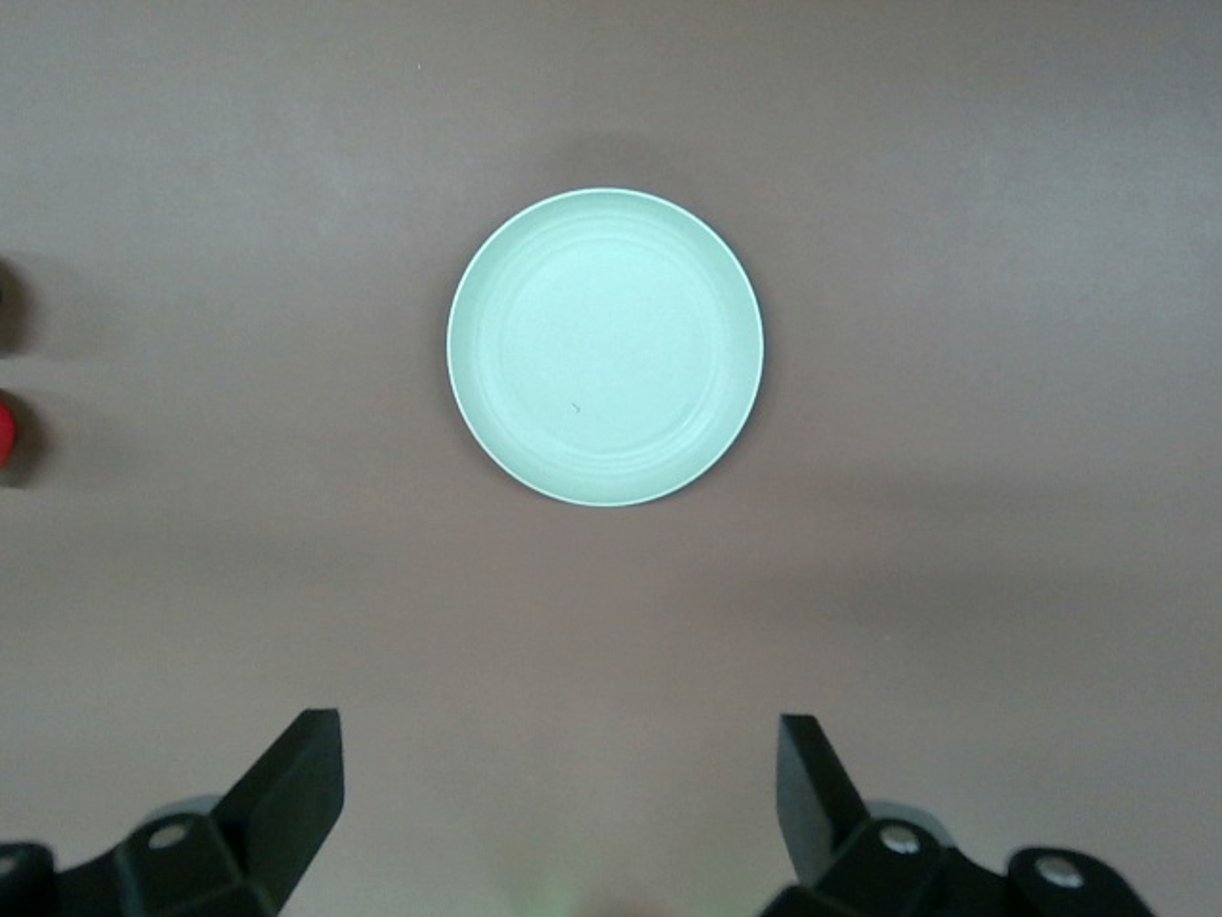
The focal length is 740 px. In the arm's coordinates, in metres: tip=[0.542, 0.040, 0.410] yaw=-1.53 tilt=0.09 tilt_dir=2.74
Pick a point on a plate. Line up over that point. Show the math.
Plate: at (604, 342)
Spot straight below the gripper: (615, 438)
Offset right in the picture ≈ -0.007 m
Offset up in the picture ≈ 0.070 m
Picture right, in the arm's axes = (cos(yaw), sin(yaw)) = (cos(-1.53), sin(-1.53)) = (0.041, -0.999)
Picture up, in the arm's axes = (-sin(yaw), cos(yaw)) = (0.999, 0.041)
Move = offset right × picture right + offset up × picture up = -0.007 × (0.041, -0.999) + 0.070 × (0.999, 0.041) = (0.070, 0.010) m
Target = tip + move = (0.542, 0.040) + (0.070, 0.010) = (0.612, 0.050) m
Length of the move = √(0.070² + 0.010²) = 0.071 m
Lined up already (within 0.02 m)? 0.071 ≥ 0.02, so no
